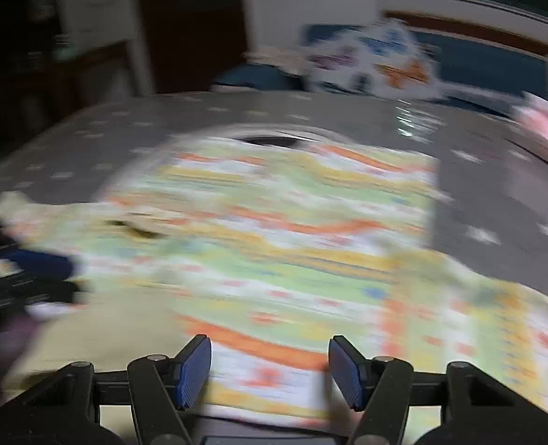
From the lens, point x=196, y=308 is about 0.204 m away.
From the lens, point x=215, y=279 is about 0.224 m away.
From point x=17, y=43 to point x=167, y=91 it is 2.325 m.
